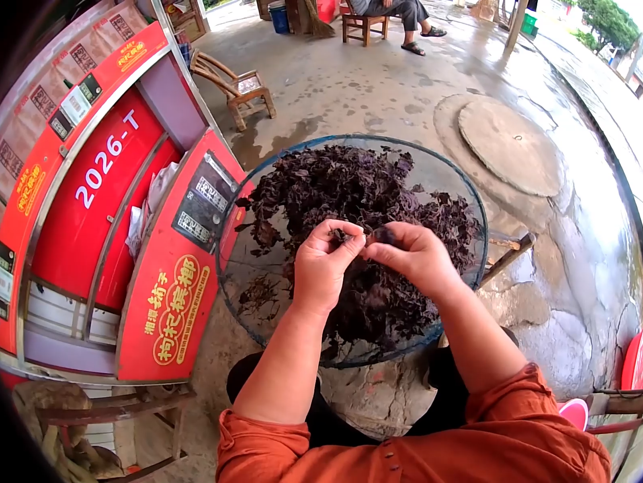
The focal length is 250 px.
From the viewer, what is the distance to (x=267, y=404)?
11.14 inches

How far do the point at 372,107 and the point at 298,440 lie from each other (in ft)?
5.12

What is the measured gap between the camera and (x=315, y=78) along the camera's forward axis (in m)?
1.52

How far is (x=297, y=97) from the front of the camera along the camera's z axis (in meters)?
1.42

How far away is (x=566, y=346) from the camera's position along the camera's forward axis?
697 mm

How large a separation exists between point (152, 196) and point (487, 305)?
1.37m

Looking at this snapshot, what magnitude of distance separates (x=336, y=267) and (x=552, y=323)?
124.6cm

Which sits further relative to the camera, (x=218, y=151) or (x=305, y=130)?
(x=305, y=130)

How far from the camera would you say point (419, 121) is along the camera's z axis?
1246mm

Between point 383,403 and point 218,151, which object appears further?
point 218,151

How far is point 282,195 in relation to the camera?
595mm

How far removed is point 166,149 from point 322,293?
3.271 feet

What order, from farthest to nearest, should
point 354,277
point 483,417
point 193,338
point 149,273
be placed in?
point 193,338 → point 149,273 → point 354,277 → point 483,417

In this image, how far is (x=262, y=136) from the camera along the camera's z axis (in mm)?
1285

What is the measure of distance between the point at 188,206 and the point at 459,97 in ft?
5.89

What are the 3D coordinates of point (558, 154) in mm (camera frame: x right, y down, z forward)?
(1737, -647, 1107)

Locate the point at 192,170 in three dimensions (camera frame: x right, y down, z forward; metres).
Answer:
(-0.448, -0.234, 0.739)

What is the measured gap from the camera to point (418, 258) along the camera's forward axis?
0.944ft

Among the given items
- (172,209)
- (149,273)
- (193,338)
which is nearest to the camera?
(149,273)

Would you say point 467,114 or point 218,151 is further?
point 467,114

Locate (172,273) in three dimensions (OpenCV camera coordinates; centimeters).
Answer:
(-49.3, 10.5, 70.2)

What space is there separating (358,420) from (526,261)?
3.389ft

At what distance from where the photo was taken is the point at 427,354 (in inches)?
30.34
